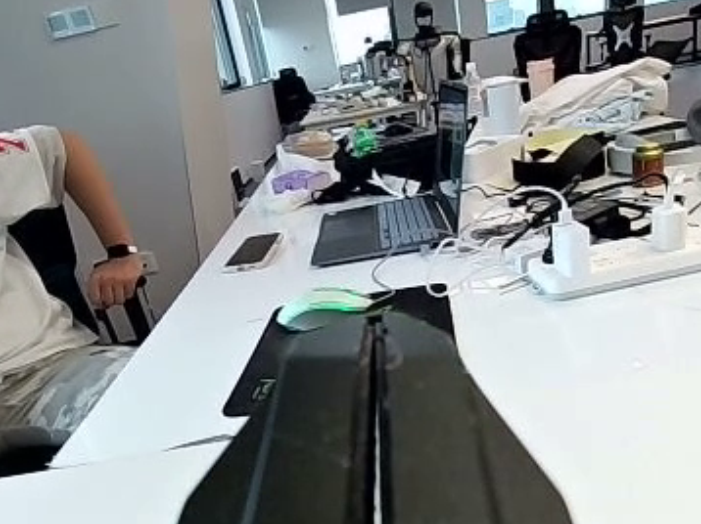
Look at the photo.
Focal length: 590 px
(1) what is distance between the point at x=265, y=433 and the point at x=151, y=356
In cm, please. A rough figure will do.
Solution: 74 centimeters.
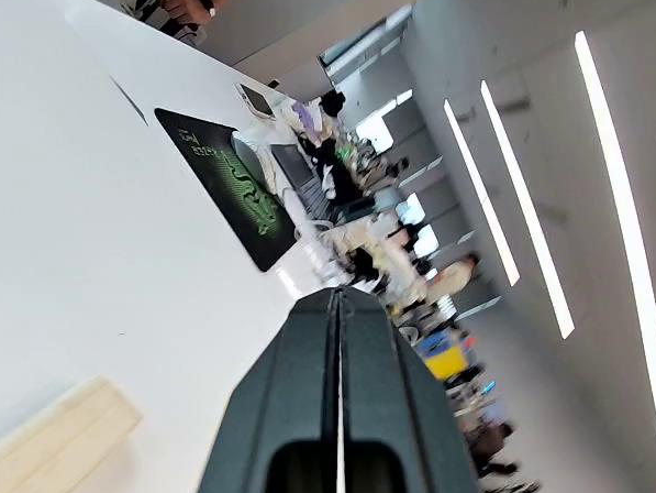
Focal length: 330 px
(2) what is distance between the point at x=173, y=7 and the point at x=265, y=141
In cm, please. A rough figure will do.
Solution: 52 centimeters.
